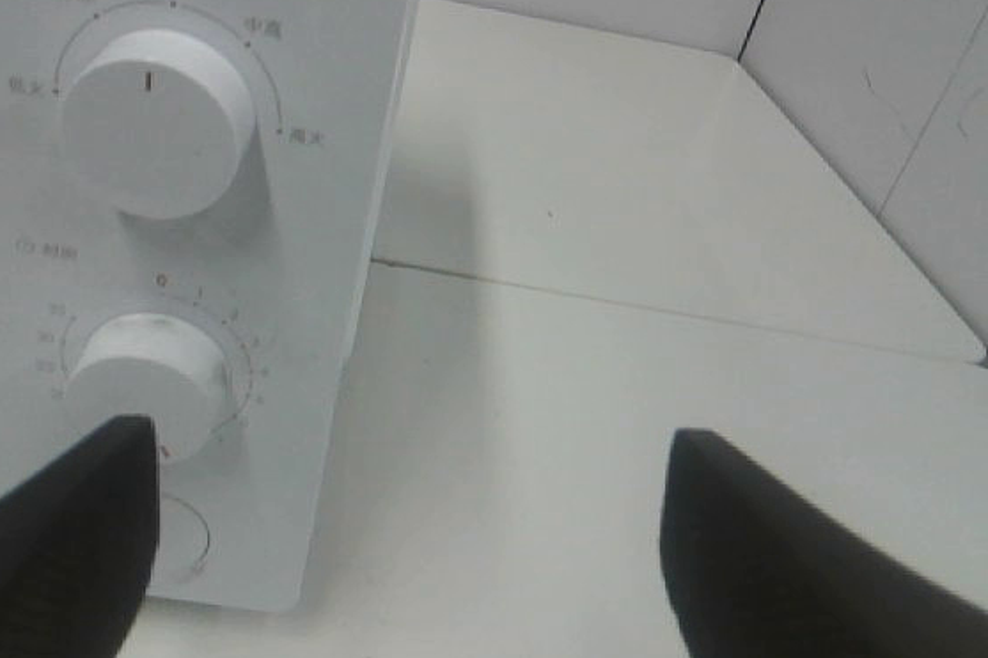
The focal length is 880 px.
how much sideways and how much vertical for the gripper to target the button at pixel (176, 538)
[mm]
68 to the left; 96 down
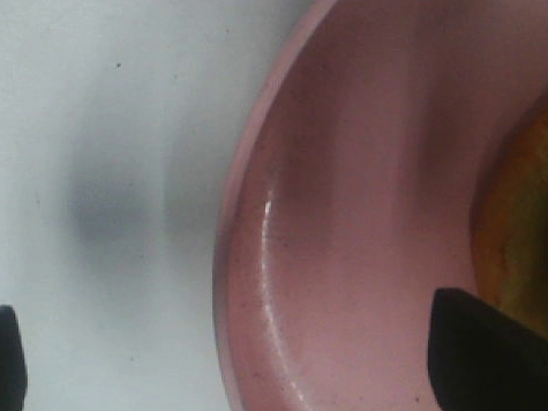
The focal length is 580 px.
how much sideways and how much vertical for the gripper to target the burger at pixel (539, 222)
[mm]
82 to the right; 11 up
